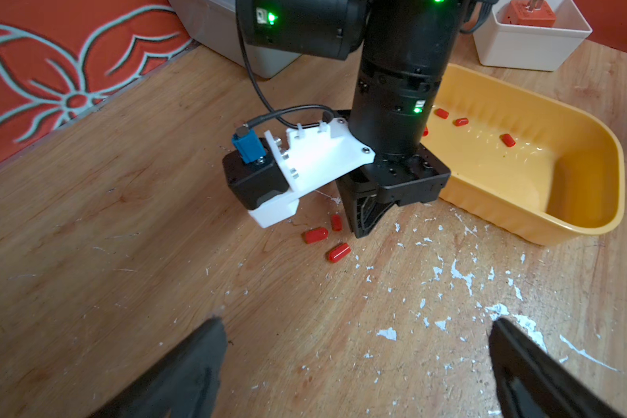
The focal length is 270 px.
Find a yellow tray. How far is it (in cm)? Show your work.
Location: (546, 187)
Endpoints: (503, 228), (550, 98)
Apparent size = sqrt((550 - 503)**2 + (228 - 98)**2) = 138 px
True size ~ 16.8 cm
Distance = focal length * true size / apparent size = 270 * 16.8 / 138 = 32.9 cm
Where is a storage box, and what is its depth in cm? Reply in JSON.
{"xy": [509, 45], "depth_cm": 42.7}
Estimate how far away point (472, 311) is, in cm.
26.2
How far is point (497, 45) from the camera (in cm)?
42.9
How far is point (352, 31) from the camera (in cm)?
15.2
